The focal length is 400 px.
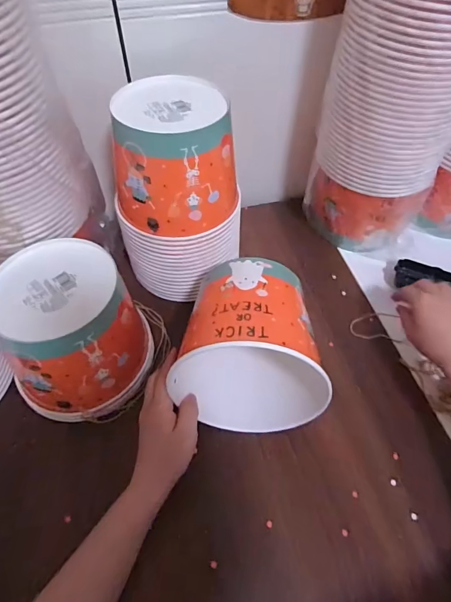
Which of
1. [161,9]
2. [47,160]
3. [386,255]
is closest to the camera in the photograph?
[47,160]

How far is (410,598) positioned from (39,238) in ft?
1.671

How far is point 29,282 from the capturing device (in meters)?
0.417

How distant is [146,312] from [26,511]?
0.243m

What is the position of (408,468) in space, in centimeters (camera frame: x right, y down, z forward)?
(19.9, 17.7, 46.2)

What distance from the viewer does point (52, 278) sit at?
0.420 meters

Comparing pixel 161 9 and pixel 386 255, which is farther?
pixel 386 255

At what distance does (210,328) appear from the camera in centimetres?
39.1

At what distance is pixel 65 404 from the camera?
0.448 m

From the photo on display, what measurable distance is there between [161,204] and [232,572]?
0.371 metres

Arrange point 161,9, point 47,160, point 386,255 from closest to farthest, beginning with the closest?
point 47,160 < point 161,9 < point 386,255

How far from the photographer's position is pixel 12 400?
0.494 metres

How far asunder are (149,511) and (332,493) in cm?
18.8

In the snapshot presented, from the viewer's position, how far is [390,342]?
54.9 centimetres

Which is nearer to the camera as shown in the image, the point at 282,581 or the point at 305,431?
the point at 282,581

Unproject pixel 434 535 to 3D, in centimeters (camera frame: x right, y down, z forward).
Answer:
(20.9, 22.8, 43.1)

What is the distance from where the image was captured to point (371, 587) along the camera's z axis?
408 mm

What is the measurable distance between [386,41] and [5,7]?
1.141 feet

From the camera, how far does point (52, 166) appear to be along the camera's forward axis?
1.304 ft

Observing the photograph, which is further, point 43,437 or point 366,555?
point 43,437

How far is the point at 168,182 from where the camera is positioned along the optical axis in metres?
0.415

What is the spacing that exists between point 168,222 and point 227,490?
0.959ft

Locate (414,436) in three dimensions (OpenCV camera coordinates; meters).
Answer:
(0.216, 0.149, 0.479)
